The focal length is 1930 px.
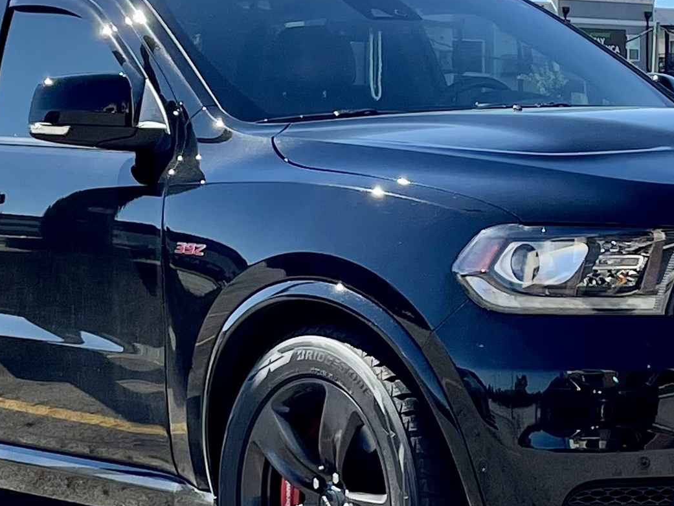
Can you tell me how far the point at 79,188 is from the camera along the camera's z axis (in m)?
5.35

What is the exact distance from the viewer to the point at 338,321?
4628 mm

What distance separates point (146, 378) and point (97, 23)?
1137 millimetres

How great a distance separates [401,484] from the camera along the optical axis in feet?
14.3

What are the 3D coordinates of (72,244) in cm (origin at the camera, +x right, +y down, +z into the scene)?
(-73, -2, 532)

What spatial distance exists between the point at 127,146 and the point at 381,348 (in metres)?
1.09

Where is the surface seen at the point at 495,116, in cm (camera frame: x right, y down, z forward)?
(42, -36, 504)

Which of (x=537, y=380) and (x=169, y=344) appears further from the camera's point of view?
(x=169, y=344)

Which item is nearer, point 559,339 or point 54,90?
point 559,339

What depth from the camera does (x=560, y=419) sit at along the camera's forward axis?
4112 millimetres

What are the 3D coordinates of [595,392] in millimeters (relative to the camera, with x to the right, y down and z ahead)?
(550, 296, 4098)

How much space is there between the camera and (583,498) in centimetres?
416

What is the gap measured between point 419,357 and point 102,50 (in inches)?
67.8

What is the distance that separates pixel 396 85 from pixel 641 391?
66.1 inches

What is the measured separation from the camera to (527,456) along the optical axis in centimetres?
414

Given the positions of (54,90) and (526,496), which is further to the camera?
(54,90)

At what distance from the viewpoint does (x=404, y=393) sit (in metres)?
4.38

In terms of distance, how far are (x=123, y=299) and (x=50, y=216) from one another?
1.35ft

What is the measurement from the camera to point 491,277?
4233 millimetres

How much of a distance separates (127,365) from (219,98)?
0.76 m

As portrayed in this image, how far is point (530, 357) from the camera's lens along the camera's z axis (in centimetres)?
413
